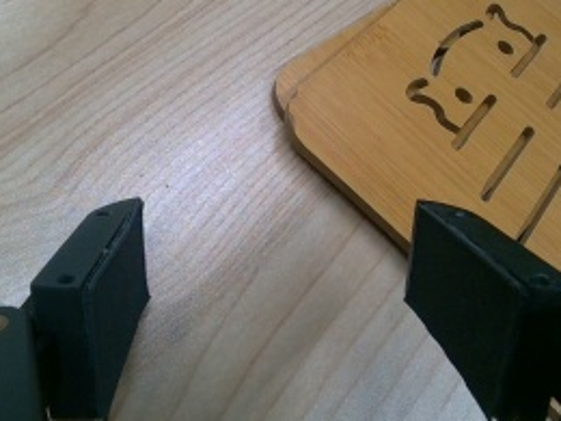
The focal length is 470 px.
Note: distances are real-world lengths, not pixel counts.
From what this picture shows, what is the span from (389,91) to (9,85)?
0.105m

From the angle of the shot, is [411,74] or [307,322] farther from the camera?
[411,74]

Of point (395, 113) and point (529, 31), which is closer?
point (395, 113)

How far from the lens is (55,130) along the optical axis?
0.114m

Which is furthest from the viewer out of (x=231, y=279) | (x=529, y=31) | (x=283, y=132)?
(x=529, y=31)

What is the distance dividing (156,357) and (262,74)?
8.5 cm

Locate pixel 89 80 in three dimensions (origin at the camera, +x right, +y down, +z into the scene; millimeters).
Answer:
(-52, -35, 122)

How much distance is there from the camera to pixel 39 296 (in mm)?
61

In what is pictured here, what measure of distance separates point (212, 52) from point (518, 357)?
109mm

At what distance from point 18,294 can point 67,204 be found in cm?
2.4

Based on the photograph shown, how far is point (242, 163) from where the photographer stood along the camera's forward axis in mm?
126

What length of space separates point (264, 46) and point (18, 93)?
0.237 feet

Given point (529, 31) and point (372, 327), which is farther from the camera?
point (529, 31)

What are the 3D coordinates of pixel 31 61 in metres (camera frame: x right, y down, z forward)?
(-0.067, -0.040, 0.118)

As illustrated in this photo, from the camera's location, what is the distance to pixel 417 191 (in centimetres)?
12.9

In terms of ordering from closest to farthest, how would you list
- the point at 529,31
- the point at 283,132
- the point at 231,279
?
the point at 231,279, the point at 283,132, the point at 529,31

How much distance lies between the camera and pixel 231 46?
140 mm

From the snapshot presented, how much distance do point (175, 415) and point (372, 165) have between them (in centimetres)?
7.9

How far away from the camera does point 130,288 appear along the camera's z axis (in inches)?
3.16

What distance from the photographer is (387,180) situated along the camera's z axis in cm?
12.7

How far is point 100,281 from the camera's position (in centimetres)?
6.5

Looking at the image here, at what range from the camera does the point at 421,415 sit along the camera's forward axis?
116 mm

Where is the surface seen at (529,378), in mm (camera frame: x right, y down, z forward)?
(37, 25, 73)
